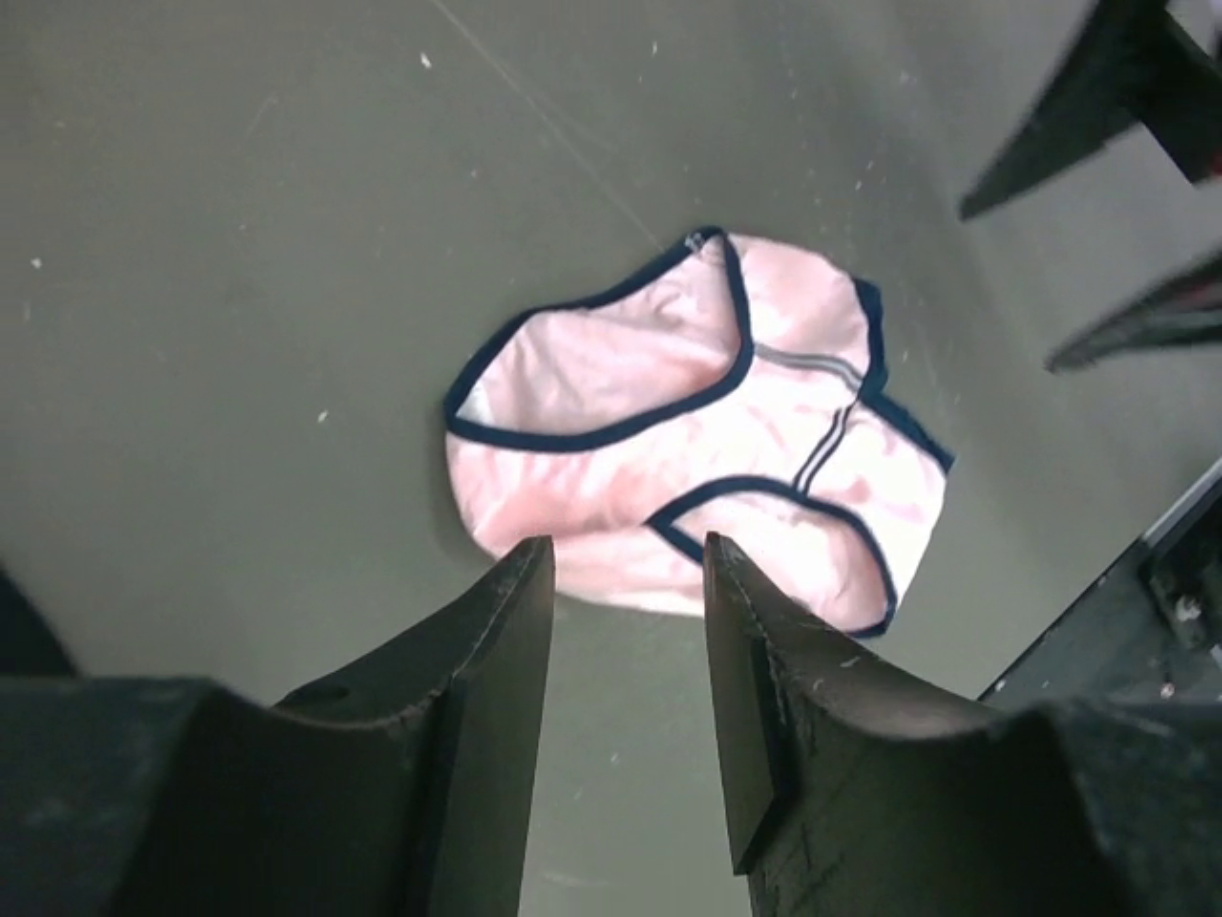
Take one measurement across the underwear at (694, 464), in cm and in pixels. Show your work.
True span ≈ 18.0 cm
Endpoints: (677, 612), (722, 232)
Span in pixels = √((722 − 677)² + (612 − 232)²) = 383 px
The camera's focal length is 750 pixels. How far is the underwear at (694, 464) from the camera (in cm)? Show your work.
Distance = focal length × true span ÷ span in pixels = 750 × 18.0 ÷ 383 = 35.2 cm
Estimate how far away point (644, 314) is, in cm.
34.2
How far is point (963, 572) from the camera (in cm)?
40.1
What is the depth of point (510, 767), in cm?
9.6
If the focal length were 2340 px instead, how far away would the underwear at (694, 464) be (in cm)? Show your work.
Distance = focal length × true span ÷ span in pixels = 2340 × 18.0 ÷ 383 = 110.0 cm
